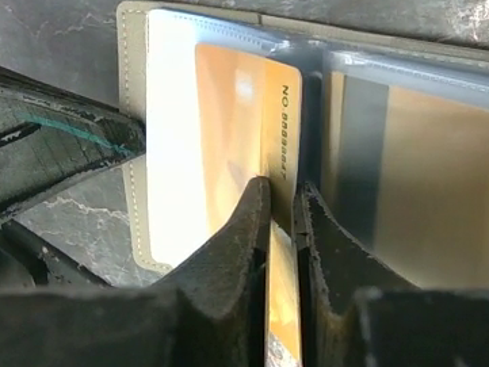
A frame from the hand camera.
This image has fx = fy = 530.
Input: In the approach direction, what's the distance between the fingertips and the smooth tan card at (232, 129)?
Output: The smooth tan card at (232, 129) is 20 mm ahead.
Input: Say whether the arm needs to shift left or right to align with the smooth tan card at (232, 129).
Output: Should be left.
